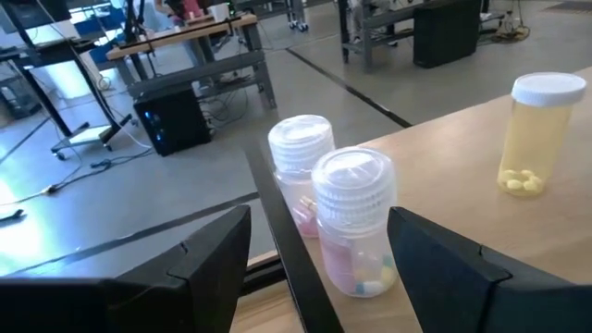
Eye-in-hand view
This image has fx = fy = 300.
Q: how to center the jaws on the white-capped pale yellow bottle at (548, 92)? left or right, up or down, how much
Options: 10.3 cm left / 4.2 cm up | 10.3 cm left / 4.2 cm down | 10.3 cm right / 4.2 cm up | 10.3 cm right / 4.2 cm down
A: 10.3 cm right / 4.2 cm up
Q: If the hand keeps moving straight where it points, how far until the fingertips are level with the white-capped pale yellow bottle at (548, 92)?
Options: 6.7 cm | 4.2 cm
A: 4.2 cm
